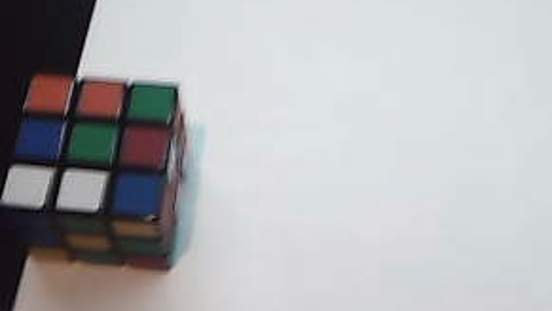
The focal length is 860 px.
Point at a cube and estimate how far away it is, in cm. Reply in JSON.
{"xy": [92, 182], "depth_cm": 30.8}
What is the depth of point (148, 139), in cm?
31.8
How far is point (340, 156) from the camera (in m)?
0.382
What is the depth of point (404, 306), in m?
0.349
